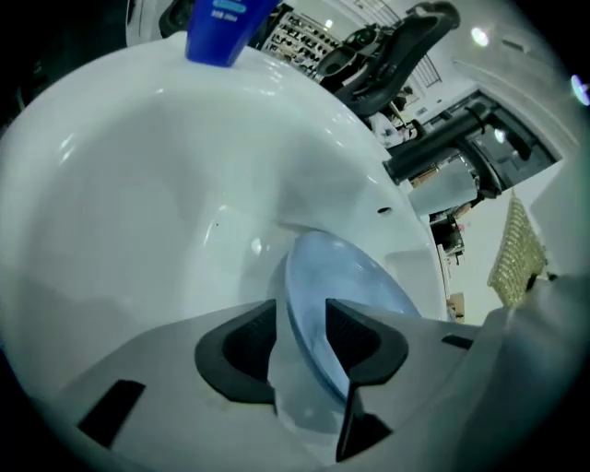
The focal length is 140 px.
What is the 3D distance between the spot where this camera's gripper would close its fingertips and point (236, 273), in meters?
0.074

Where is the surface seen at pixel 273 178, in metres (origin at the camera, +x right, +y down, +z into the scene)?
(-0.024, -0.055, 0.130)

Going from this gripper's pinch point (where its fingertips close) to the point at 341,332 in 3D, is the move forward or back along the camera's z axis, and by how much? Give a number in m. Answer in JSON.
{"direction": "back", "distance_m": 0.035}

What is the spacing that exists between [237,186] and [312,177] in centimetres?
7.7

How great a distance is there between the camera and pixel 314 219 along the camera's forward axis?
0.591 ft

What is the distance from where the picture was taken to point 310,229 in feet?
0.626

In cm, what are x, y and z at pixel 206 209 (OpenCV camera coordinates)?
(-8.4, -2.3, 11.4)

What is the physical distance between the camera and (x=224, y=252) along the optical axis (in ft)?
0.412

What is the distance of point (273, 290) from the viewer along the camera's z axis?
0.502 feet

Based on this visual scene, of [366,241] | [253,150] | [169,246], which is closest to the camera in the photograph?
[169,246]

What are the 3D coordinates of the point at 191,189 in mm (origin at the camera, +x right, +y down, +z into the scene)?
(-85, -36, 93)

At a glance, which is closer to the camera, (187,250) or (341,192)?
(187,250)

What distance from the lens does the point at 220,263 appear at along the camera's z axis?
0.122m

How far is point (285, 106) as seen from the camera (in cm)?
8.9

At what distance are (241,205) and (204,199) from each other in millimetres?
37

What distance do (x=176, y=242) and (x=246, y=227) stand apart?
2.71 inches

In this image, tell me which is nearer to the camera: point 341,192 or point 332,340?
point 332,340

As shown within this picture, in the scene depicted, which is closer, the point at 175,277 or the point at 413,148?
the point at 175,277

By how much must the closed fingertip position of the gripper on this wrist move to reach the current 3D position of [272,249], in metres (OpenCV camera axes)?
(-0.038, -0.036, 0.049)

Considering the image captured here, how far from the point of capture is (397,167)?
0.168 meters

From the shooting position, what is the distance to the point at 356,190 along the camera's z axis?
0.158 m

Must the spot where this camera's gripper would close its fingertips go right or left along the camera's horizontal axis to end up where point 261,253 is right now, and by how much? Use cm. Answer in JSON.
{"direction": "left", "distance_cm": 4.8}

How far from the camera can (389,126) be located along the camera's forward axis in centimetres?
42.3

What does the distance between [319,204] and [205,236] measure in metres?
0.128

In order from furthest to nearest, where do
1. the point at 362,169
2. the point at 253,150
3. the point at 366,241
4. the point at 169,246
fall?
the point at 366,241 > the point at 362,169 > the point at 253,150 > the point at 169,246

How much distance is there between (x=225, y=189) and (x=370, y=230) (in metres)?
0.212

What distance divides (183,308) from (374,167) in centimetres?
25.6
